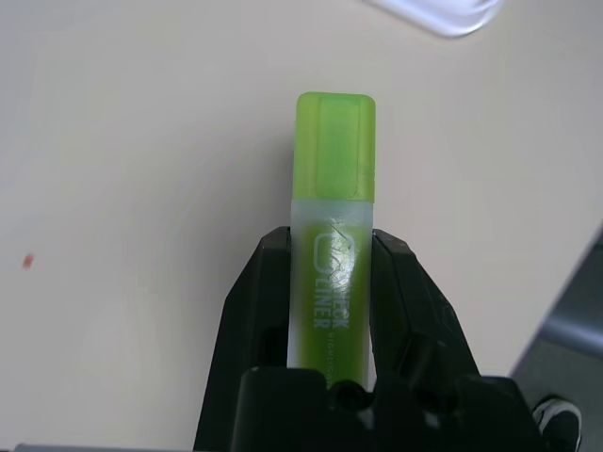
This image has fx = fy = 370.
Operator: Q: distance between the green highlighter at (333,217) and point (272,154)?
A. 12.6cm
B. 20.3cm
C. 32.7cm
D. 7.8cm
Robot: D
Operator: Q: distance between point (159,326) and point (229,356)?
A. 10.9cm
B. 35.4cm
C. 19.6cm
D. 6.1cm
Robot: A
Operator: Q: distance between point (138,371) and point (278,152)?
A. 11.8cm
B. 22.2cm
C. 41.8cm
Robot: A
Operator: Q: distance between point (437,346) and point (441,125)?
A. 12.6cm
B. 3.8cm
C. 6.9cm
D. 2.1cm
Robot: A
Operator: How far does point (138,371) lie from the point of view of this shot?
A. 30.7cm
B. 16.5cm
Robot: B
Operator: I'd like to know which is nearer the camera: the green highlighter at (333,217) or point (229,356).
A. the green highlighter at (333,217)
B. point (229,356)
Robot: B
